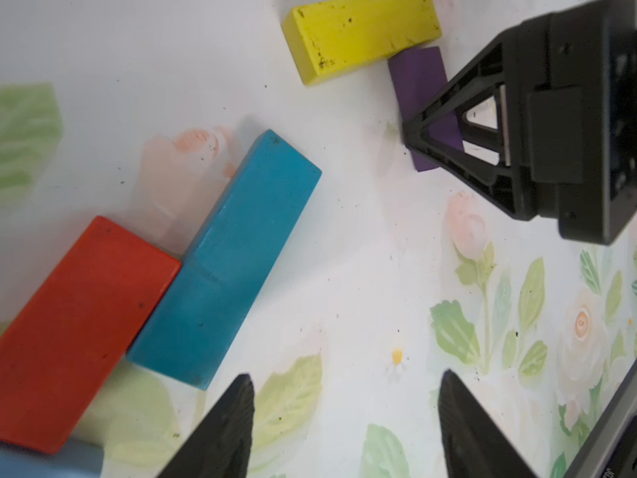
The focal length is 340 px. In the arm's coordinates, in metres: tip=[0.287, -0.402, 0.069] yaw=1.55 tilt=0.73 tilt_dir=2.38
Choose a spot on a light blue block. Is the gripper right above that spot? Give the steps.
Light blue block: at (186, 337)
Where the gripper would land: (277, 332)
Error right in the picture: about -0.038 m
Error up in the picture: about 0.008 m
Picture right, in the arm's axes = (cos(yaw), sin(yaw)) = (cos(1.55), sin(1.55)) = (0.021, 1.000)
Picture up, in the arm's axes = (-sin(yaw), cos(yaw)) = (-1.000, 0.021)
Move = error right * picture right + error up * picture up = -0.038 * (0.021, 1.000) + 0.008 * (-1.000, 0.021) = (-0.009, -0.038) m
Goal = tip + move = (0.287, -0.402) + (-0.009, -0.038) = (0.278, -0.440) m
Distance to move = sqrt((-0.009)^2 + (-0.038)^2) = 0.039 m
Lined up (within 0.02 m)? 0.039 >= 0.02, so no
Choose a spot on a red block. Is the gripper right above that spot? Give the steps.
Red block: at (23, 399)
Where the gripper would land: (277, 332)
Error right in the picture: about -0.080 m
Error up in the picture: about -0.002 m
Picture right, in the arm's axes = (cos(yaw), sin(yaw)) = (cos(1.55), sin(1.55)) = (0.021, 1.000)
Picture up, in the arm's axes = (-sin(yaw), cos(yaw)) = (-1.000, 0.021)
Move = error right * picture right + error up * picture up = -0.080 * (0.021, 1.000) + (-0.002) * (-1.000, 0.021) = (0.000, -0.080) m
Goal = tip + move = (0.287, -0.402) + (0.000, -0.080) = (0.287, -0.482) m
Distance to move = sqrt(0.000^2 + (-0.080)^2) = 0.080 m
Lined up (within 0.02 m)? 0.080 >= 0.02, so no
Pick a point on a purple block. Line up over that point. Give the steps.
Purple block: at (418, 75)
Where the gripper would land: (277, 332)
Error right in the picture: about 0.074 m
Error up in the picture: about 0.120 m
Picture right, in the arm's axes = (cos(yaw), sin(yaw)) = (cos(1.55), sin(1.55)) = (0.021, 1.000)
Picture up, in the arm's axes = (-sin(yaw), cos(yaw)) = (-1.000, 0.021)
Move = error right * picture right + error up * picture up = 0.074 * (0.021, 1.000) + 0.120 * (-1.000, 0.021) = (-0.118, 0.077) m
Goal = tip + move = (0.287, -0.402) + (-0.118, 0.077) = (0.169, -0.325) m
Distance to move = sqrt((-0.118)^2 + 0.077^2) = 0.141 m
Lined up already (within 0.02 m)? 0.141 >= 0.02, so no
